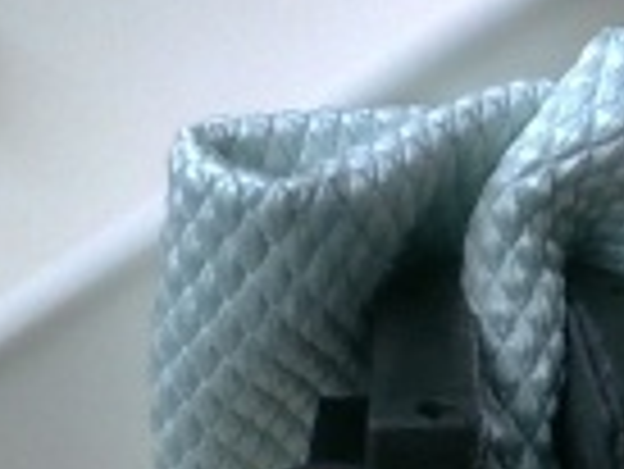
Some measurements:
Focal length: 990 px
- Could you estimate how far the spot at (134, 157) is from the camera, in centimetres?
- Around 26.5 centimetres.
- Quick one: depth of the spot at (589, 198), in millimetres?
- That's 88 millimetres.
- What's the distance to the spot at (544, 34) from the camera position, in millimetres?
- Roughly 94 millimetres.
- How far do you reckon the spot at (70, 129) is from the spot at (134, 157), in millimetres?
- Looks like 17 millimetres.
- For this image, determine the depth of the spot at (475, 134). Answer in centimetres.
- I'd estimate 9.3 centimetres.
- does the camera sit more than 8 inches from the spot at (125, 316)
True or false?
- False.
